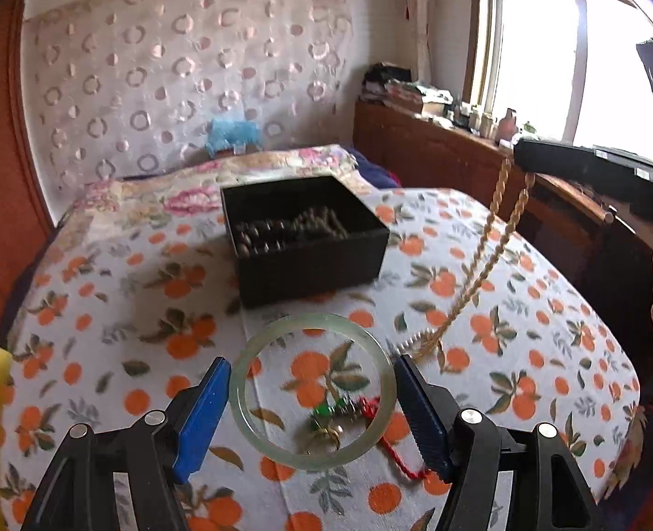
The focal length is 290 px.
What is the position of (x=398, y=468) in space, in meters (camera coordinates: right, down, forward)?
(0.047, 0.123, 0.139)

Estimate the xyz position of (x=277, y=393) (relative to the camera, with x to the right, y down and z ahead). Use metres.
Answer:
(-0.032, 0.086, 0.175)

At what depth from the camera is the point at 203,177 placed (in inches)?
45.67

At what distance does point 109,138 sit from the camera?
1.38 meters

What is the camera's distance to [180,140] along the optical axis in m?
1.67

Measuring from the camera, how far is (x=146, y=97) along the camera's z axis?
4.460 feet

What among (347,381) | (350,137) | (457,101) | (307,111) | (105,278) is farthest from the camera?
(350,137)

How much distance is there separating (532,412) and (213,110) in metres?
2.16

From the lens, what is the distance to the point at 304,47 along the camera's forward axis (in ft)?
5.25

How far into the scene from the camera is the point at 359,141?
7.171 feet

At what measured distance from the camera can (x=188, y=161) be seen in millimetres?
1783

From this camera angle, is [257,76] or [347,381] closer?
[347,381]

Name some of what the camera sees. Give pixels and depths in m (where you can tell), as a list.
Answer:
- red cord bracelet [390, 452]
- cluttered wooden cabinet [430, 143]: 1.540 m
- pale green jade bangle [240, 403]
- gold chain [497, 248]
- gold ring [336, 432]

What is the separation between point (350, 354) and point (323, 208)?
0.601ft

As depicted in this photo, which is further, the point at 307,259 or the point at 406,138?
the point at 406,138

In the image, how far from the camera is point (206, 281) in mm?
251

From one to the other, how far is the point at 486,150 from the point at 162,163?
6.653ft

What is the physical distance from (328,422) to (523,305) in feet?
0.82
